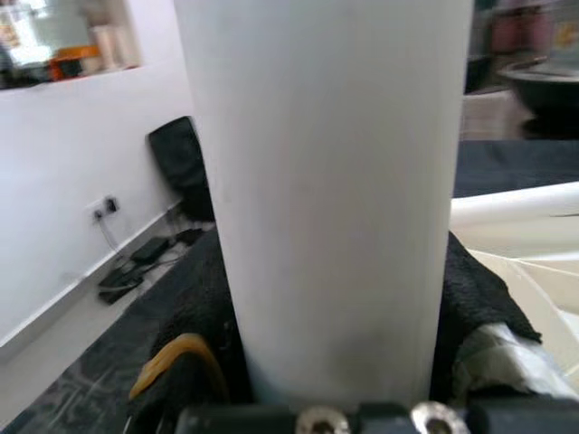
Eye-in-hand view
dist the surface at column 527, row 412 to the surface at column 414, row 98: 5.0 cm
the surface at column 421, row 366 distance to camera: 6.2 cm
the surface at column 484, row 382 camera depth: 6.5 cm
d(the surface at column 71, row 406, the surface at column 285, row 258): 27.2 cm
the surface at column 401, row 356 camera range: 6.0 cm
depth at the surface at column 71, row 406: 24.9 cm
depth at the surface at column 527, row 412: 5.6 cm
